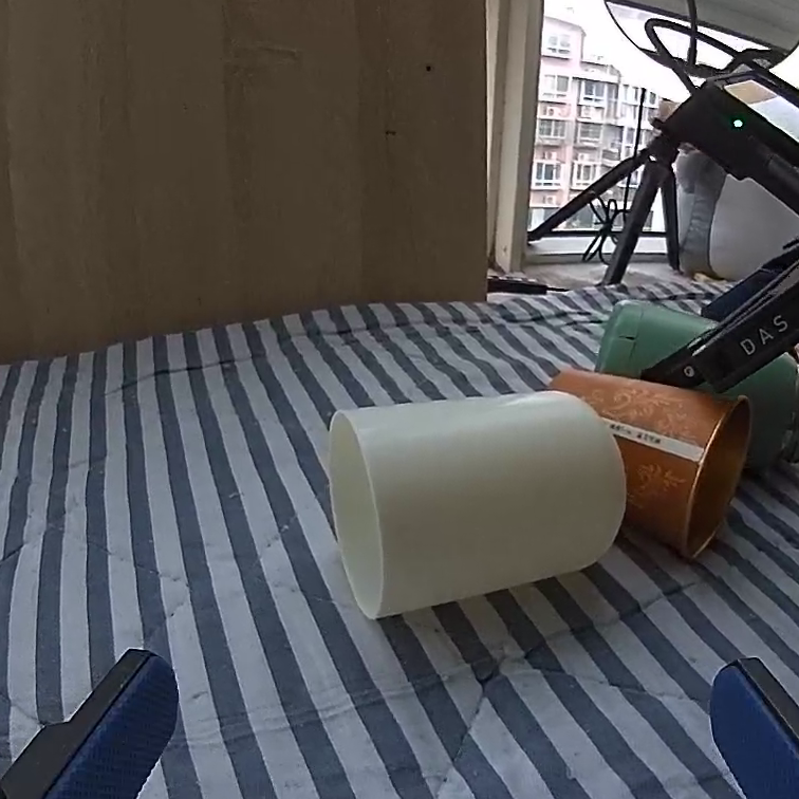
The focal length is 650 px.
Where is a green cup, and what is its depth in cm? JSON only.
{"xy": [644, 332], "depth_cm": 31.9}
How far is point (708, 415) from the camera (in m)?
0.24
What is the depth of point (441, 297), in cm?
53.9
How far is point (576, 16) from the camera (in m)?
0.49
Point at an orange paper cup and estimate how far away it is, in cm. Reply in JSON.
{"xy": [680, 437], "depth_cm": 24.4}
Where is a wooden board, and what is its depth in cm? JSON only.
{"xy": [127, 98], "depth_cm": 37.8}
